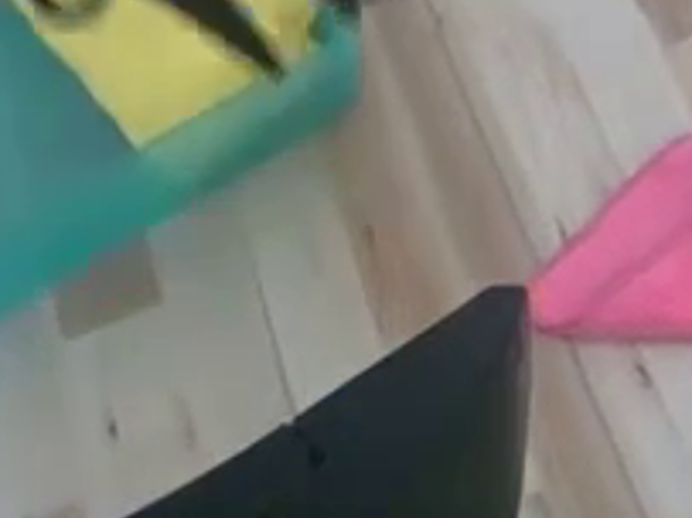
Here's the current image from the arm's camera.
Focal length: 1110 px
### Tell me the distance between the camera and pixel 100,516. I need it in inches. No need to be exact. Just the number.
20

### So which is further, pixel 642,76 or pixel 489,509?
pixel 642,76

### Depth estimate for pixel 516,332, please. I need it in inches. No need to be exact. Just the number.
4

